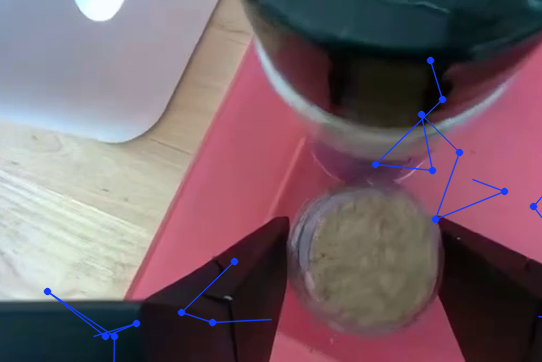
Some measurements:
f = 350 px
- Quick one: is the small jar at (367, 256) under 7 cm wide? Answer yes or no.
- Yes.
